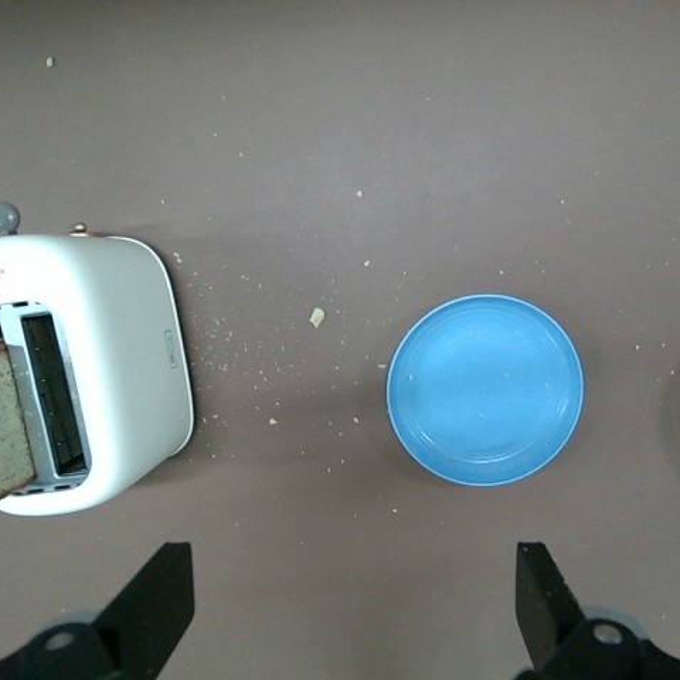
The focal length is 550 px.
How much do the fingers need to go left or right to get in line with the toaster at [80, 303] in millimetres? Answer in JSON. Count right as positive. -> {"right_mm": -226}
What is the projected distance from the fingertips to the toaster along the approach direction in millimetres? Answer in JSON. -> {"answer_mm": 255}
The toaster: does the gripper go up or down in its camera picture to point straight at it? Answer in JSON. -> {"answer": "up"}
